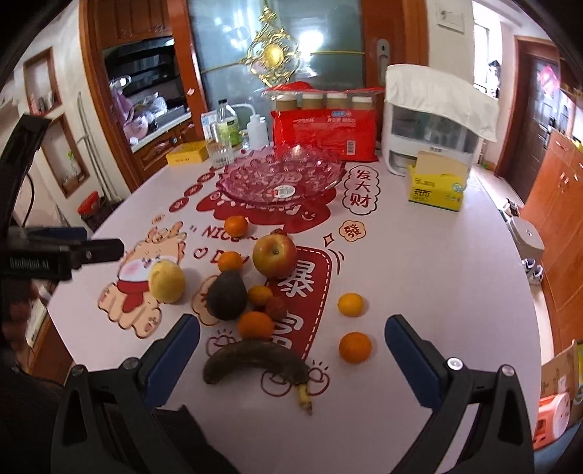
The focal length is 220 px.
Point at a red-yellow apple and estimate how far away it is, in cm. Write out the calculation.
Pixel: (274, 254)
Edges: (273, 279), (275, 232)
Span in the image = sqrt((275 - 273)^2 + (279 - 232)^2) = 47 px
Actual span ≈ 6.7 cm
Depth = focal length * actual span / span in the image = 220 * 6.7 / 47 = 31.4 cm
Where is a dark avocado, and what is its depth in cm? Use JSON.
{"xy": [226, 295], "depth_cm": 27.6}
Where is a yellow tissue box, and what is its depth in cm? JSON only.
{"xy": [435, 182], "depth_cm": 39.5}
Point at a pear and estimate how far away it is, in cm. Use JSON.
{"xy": [167, 281], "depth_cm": 29.5}
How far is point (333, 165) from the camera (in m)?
0.466
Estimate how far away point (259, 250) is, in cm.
31.5
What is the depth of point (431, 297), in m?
0.289
